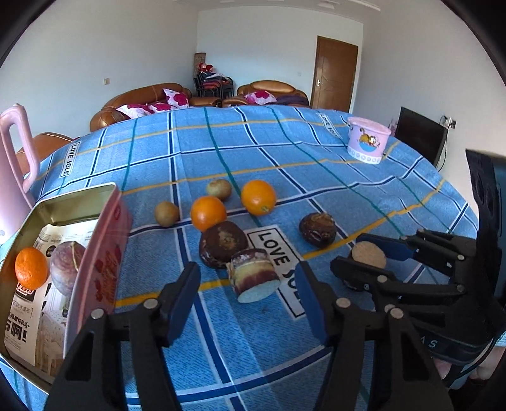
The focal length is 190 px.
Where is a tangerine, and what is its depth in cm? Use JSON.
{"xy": [208, 211], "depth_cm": 16.9}
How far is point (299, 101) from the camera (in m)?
2.930
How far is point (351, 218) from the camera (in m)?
0.203
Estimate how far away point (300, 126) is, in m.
0.395
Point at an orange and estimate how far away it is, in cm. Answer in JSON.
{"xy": [257, 194], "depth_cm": 19.0}
